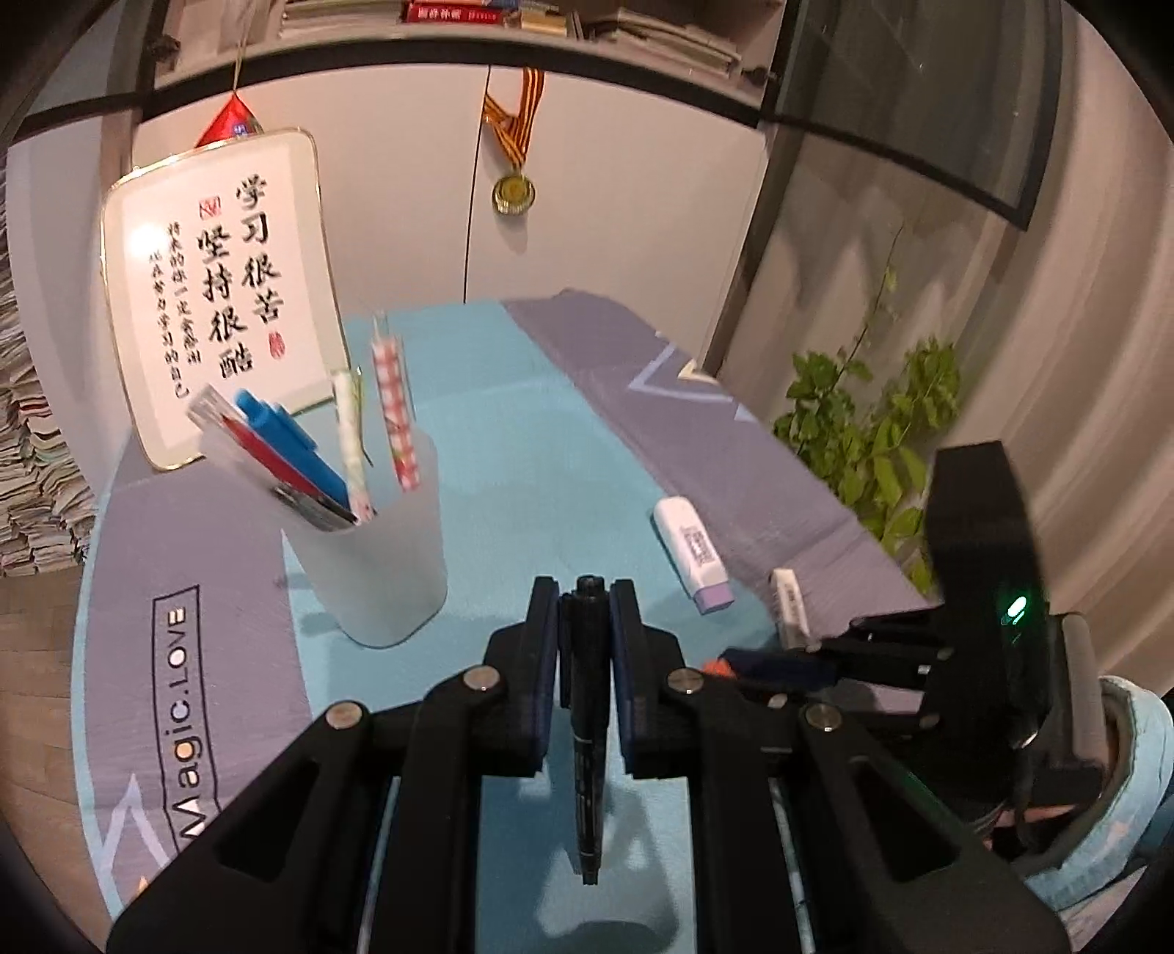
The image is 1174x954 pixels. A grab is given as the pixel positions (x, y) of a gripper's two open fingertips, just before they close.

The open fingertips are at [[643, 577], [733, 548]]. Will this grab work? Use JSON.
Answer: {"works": true}

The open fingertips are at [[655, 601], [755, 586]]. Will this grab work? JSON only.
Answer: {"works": true}

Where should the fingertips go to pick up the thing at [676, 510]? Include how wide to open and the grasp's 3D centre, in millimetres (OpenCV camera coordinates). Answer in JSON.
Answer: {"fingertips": [[632, 525], [738, 575]], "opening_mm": 74, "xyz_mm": [60, 44, 273]}

